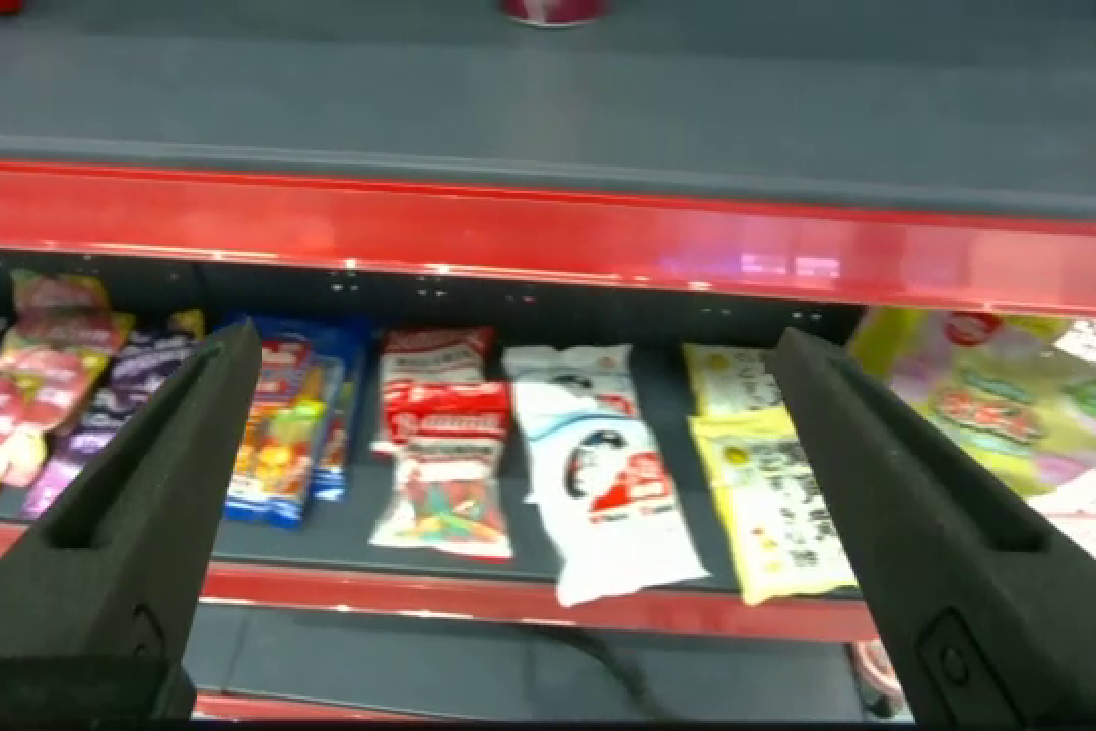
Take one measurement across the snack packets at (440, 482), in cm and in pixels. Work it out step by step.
Physical size ≈ 16.6 cm
Edges: (440, 384), (440, 549)
Size in pixels = 549 - 384 = 165 px
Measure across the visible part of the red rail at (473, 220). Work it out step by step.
Physical size ≈ 3.8 cm
Edges: (470, 277), (475, 188)
Size in pixels = √((475 - 470)² + (277 - 188)²) = 89 px
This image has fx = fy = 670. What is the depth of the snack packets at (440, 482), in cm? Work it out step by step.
Depth = focal length × physical size / size in pixels = 670 × 16.6 / 165 = 67.4 cm
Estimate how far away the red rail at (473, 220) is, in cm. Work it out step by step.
Depth = focal length × physical size / size in pixels = 670 × 3.8 / 89 = 28.6 cm
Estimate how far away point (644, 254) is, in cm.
28.7
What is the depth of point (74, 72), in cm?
35.6
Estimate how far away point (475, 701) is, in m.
0.900
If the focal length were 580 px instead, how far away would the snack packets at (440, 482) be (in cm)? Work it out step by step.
Depth = focal length × physical size / size in pixels = 580 × 16.6 / 165 = 58.4 cm
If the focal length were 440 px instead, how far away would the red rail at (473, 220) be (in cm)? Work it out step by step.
Depth = focal length × physical size / size in pixels = 440 × 3.8 / 89 = 18.8 cm
